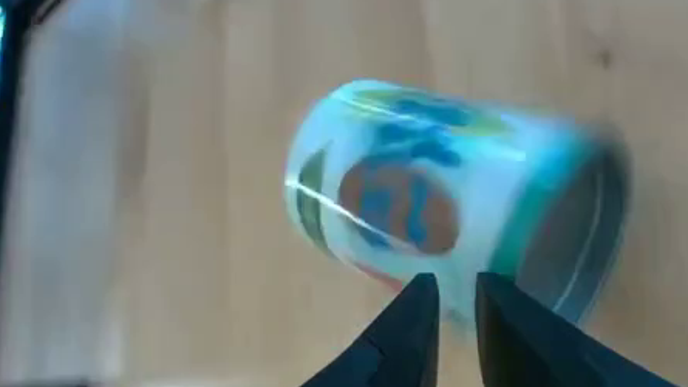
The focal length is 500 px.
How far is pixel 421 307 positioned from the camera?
8.5 cm

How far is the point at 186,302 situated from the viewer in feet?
1.00

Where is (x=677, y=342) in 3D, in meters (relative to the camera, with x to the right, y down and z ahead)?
(0.093, 0.042, 0.127)

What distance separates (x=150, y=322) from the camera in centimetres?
32.9

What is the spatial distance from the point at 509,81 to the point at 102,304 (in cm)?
33.0

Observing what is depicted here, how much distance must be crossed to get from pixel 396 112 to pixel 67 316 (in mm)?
382

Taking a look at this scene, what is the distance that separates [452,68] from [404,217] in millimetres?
103

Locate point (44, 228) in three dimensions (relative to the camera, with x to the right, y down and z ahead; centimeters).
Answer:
(-27.4, 3.3, 49.5)

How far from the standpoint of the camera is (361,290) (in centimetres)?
21.3

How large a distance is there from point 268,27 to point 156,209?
0.471 feet

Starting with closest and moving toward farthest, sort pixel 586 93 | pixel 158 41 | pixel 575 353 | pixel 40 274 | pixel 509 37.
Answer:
pixel 575 353 < pixel 586 93 < pixel 509 37 < pixel 158 41 < pixel 40 274

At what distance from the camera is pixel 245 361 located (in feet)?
0.84

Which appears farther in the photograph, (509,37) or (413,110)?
(509,37)

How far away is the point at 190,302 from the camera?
0.30m

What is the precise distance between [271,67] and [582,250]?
214 mm

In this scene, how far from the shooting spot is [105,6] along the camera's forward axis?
1.645 feet

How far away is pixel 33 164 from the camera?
1.816ft

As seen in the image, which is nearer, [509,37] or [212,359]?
[509,37]

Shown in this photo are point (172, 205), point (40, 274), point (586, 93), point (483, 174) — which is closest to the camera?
point (483, 174)

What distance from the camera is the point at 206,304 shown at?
0.951 feet

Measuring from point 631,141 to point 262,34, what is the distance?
224 millimetres

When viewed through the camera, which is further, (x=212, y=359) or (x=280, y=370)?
(x=212, y=359)

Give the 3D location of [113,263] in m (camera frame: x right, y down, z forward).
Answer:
(-0.165, 0.051, 0.382)
